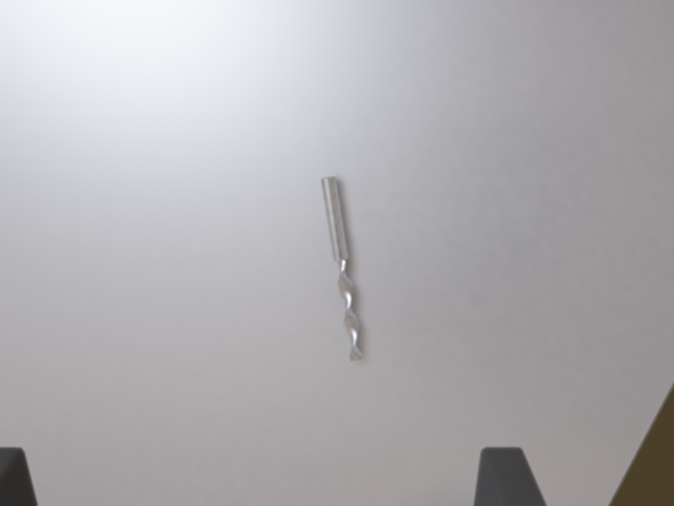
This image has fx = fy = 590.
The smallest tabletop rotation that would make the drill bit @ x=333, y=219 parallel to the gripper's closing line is 81°.
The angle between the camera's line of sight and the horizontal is 77°.
